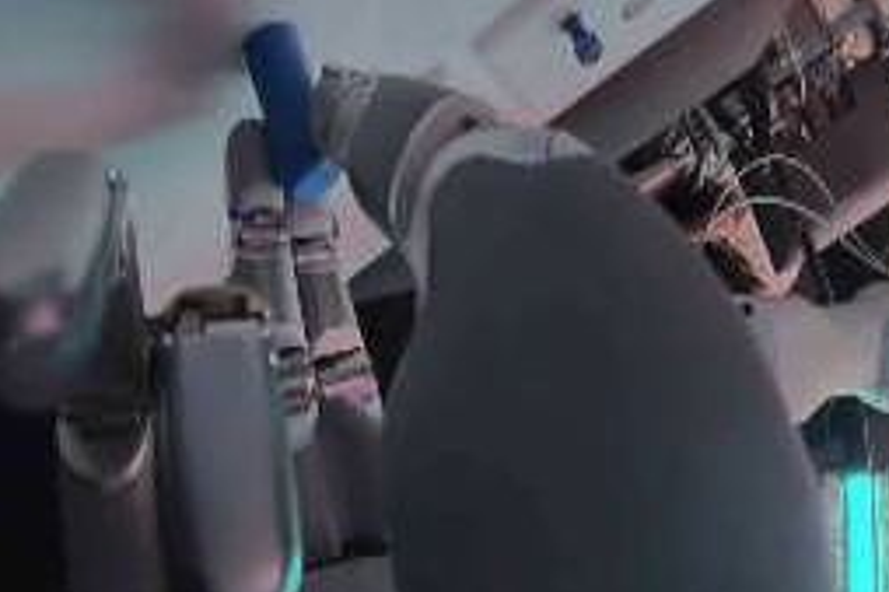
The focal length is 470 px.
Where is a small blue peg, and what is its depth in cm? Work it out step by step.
Position in the image: (281, 106)
Endpoints: (264, 25), (312, 197)
Apparent span = √((312 − 264)² + (197 − 25)²) = 179 px
True span ≈ 4.3 cm
Depth = focal length × true span / apparent span = 470 × 4.3 / 179 = 11.3 cm
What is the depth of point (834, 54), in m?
1.114
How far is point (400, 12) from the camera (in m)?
0.158
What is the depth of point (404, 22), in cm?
16.4
